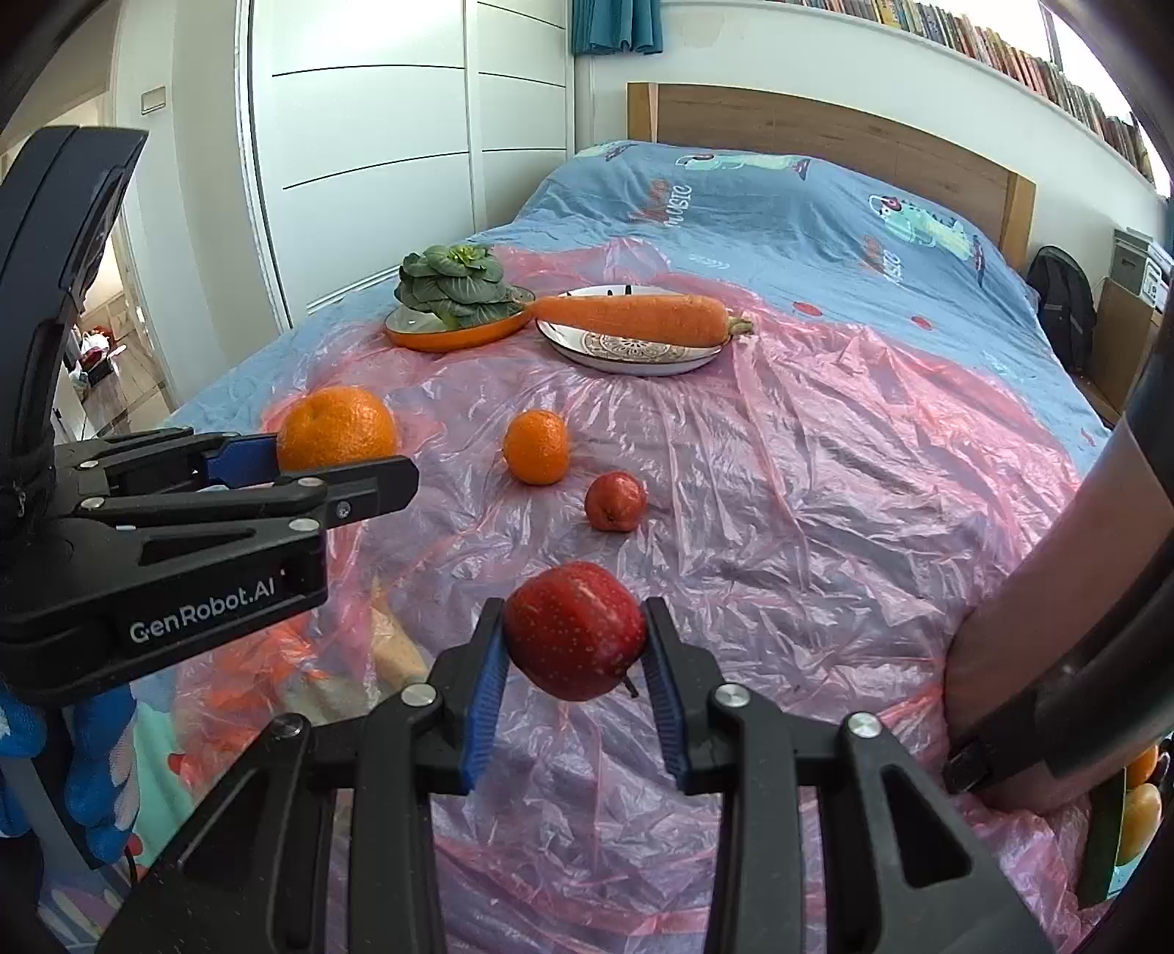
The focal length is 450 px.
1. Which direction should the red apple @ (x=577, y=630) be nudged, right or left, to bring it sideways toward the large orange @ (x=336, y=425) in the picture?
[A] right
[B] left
B
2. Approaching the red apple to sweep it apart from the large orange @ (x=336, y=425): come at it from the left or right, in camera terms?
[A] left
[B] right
A
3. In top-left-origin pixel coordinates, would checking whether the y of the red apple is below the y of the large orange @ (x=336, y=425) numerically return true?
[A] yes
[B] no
B
